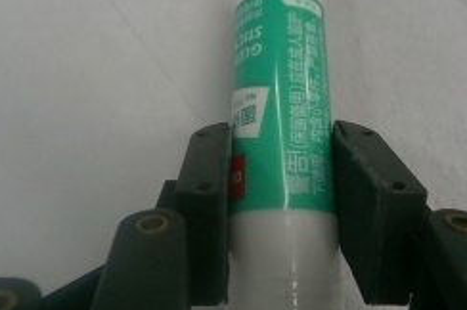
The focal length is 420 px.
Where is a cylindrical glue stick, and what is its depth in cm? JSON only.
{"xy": [286, 299], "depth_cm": 7.9}
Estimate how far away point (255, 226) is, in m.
0.084
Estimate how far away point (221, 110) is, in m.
0.130
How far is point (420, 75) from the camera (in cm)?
13.0
